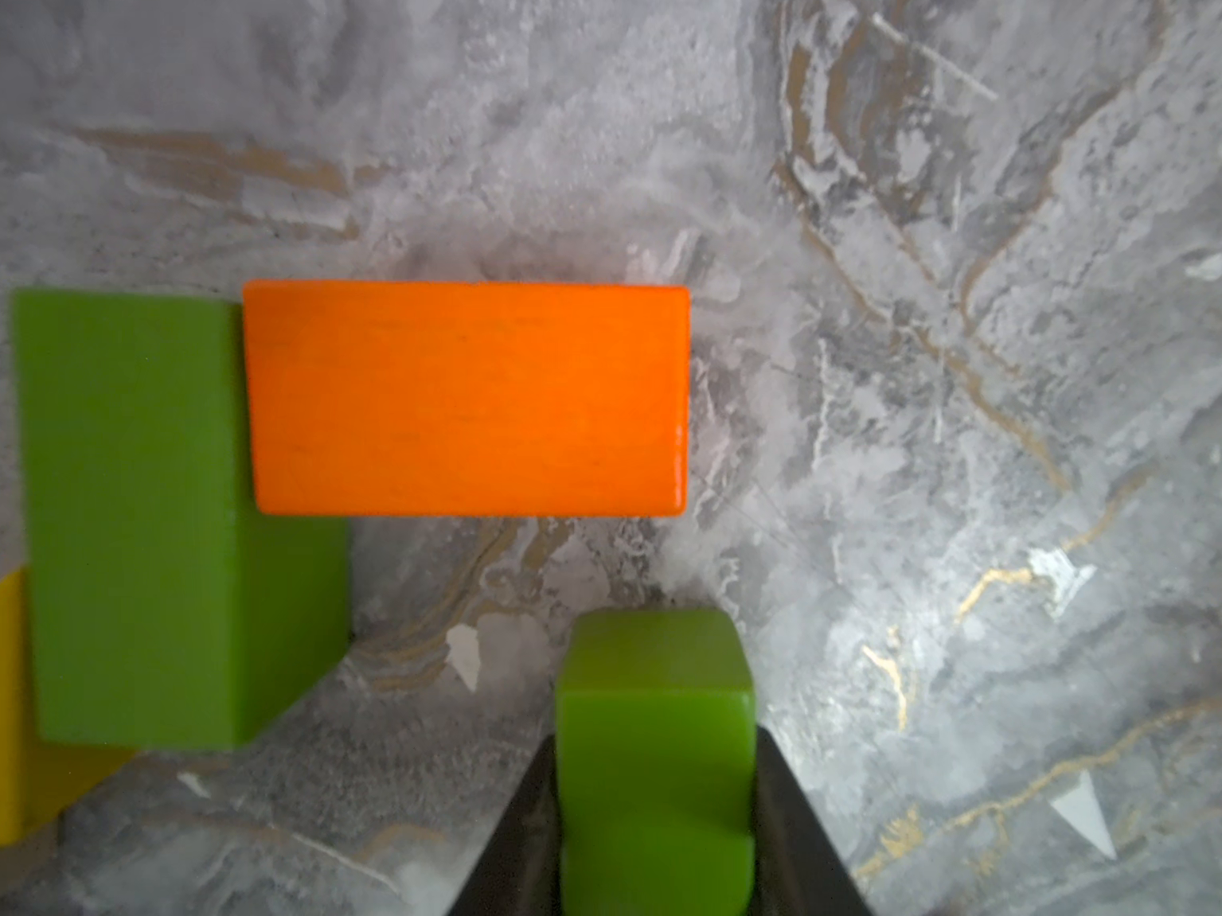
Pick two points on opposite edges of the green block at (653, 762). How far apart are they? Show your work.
True size ≈ 2.9 cm
Edge pixels: (557, 762), (755, 762)
Size in pixels = 755 − 557 = 198 px
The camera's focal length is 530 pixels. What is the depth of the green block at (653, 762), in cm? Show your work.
Depth = focal length × true size / size in pixels = 530 × 2.9 / 198 = 7.8 cm
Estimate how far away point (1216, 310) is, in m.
0.098
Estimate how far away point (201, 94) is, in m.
0.091
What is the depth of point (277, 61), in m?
0.091
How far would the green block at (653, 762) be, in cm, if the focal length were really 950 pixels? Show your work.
Depth = focal length × true size / size in pixels = 950 × 2.9 / 198 = 13.9 cm
